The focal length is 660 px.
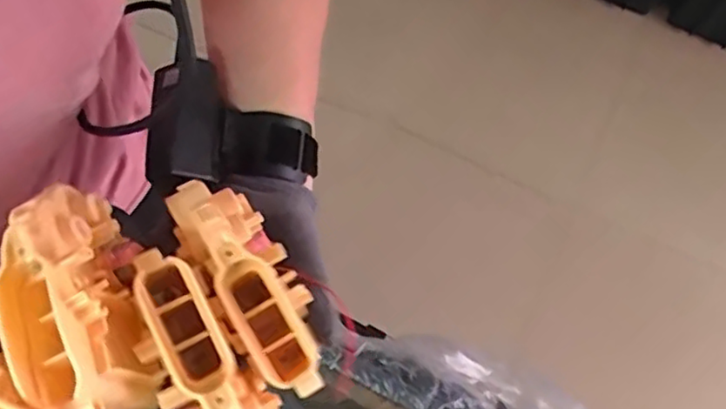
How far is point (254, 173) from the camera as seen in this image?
1.175ft

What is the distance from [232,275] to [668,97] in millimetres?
1251

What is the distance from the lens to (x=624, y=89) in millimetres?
1327

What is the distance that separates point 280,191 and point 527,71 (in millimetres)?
1162

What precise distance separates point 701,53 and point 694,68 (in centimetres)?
3.0

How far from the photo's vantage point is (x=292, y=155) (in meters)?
0.36

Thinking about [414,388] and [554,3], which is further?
[554,3]

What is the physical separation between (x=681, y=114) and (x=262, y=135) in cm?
113.9

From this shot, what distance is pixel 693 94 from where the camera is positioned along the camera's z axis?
49.83 inches

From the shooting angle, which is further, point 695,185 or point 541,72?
point 541,72

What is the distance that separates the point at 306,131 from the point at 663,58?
112.9 cm

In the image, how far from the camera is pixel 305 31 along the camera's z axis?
377 mm

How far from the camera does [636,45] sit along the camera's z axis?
1314 millimetres

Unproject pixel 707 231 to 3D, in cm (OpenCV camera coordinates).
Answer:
(63.3, 4.9, 121.5)

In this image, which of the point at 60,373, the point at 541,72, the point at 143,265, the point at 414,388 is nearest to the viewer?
the point at 60,373

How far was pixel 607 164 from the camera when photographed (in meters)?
1.30

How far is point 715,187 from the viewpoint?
4.082 feet

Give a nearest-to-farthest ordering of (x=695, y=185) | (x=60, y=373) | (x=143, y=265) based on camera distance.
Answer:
1. (x=60, y=373)
2. (x=143, y=265)
3. (x=695, y=185)

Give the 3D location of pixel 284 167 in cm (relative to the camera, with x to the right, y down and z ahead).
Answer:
(-4.3, -2.0, 35.8)

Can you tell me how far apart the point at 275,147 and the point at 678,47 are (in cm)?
117.5

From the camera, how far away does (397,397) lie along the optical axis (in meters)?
0.53

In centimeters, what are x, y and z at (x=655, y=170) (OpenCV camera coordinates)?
(56.4, -6.5, 127.3)

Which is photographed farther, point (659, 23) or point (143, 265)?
point (659, 23)
